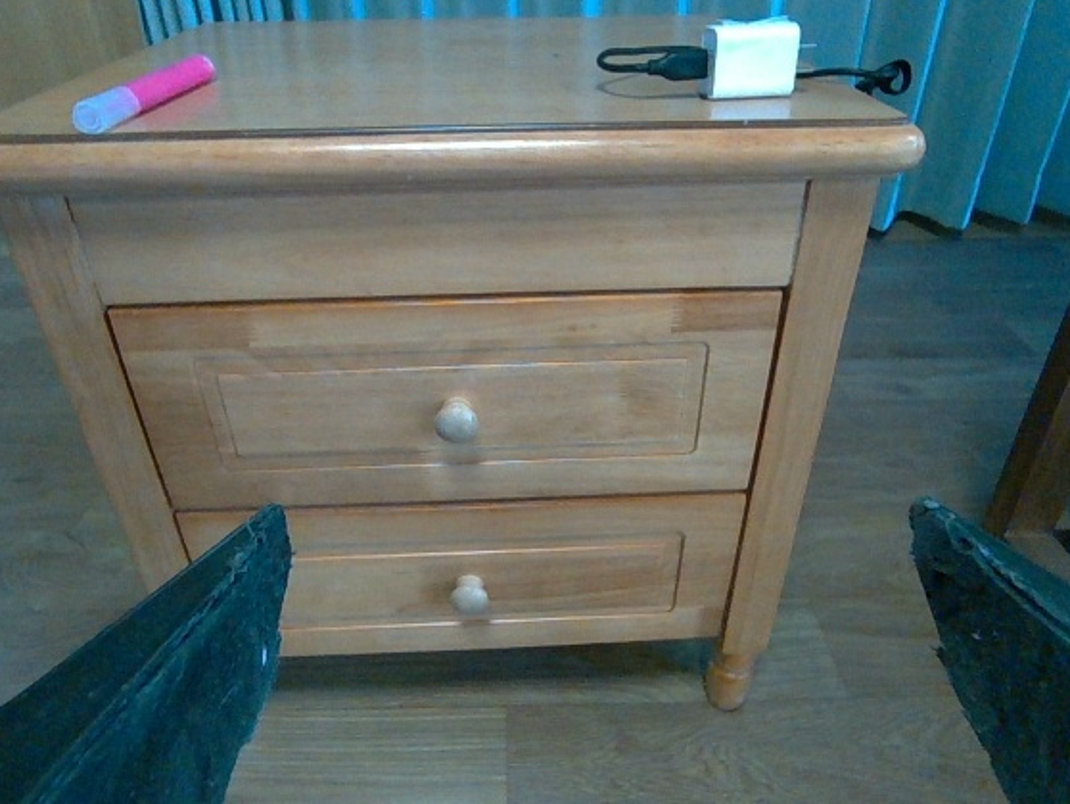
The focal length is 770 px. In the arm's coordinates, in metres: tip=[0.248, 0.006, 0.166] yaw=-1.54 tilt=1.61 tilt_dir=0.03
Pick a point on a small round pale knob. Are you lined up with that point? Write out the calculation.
Small round pale knob: pixel (459, 421)
Spot straight below the gripper: below the image
Error right in the image ≈ -0.054 m
Error up in the image ≈ 0.297 m
Image right, in the arm's axes = (cos(yaw), sin(yaw)) = (cos(-1.54), sin(-1.54)) = (0.031, -1.000)
Image up, in the arm's axes = (-sin(yaw), cos(yaw)) = (1.000, 0.031)
Move = error right × image right + error up × image up = -0.054 × (0.031, -1.000) + 0.297 × (1.000, 0.031) = (0.295, 0.063) m
Goal = tip + move = (0.248, 0.006) + (0.295, 0.063) = (0.543, 0.069) m
Distance to move = √(0.295² + 0.063²) = 0.302 m
Lined up (within 0.02 m)? 0.302 ≥ 0.02, so no
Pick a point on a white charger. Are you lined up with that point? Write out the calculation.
White charger: pixel (752, 56)
Spot straight below the gripper: below the image
Error right in the image ≈ 0.112 m
Error up in the image ≈ 0.359 m
Image right, in the arm's axes = (cos(yaw), sin(yaw)) = (cos(-1.54), sin(-1.54)) = (0.031, -1.000)
Image up, in the arm's axes = (-sin(yaw), cos(yaw)) = (1.000, 0.031)
Move = error right × image right + error up × image up = 0.112 × (0.031, -1.000) + 0.359 × (1.000, 0.031) = (0.362, -0.101) m
Goal = tip + move = (0.248, 0.006) + (0.362, -0.101) = (0.610, -0.095) m
Distance to move = √(0.362² + (-0.101)²) = 0.376 m
Lined up (within 0.02 m)? 0.376 ≥ 0.02, so no
